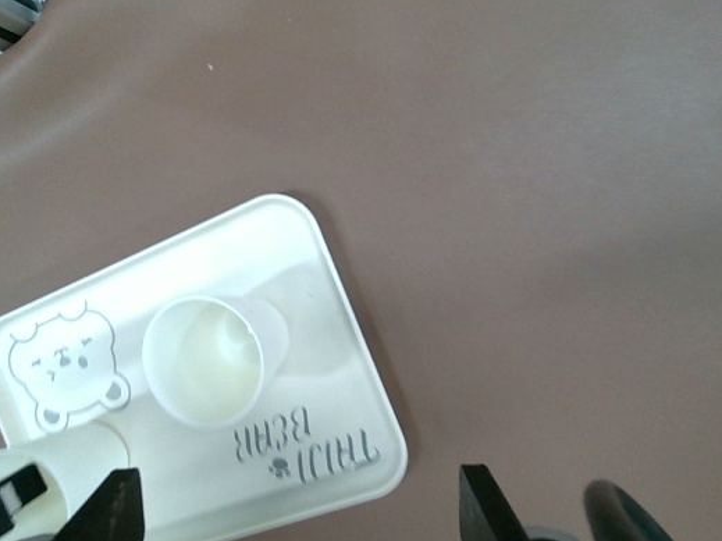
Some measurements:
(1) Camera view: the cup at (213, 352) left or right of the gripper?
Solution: left
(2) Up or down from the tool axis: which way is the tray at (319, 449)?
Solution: down
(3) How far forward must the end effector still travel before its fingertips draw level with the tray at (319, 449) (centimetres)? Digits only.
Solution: 21.3
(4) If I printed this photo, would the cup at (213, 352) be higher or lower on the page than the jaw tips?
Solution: higher
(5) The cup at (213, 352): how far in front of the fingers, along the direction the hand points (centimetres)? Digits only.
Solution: 21.3
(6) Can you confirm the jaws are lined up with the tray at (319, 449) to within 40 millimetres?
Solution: no
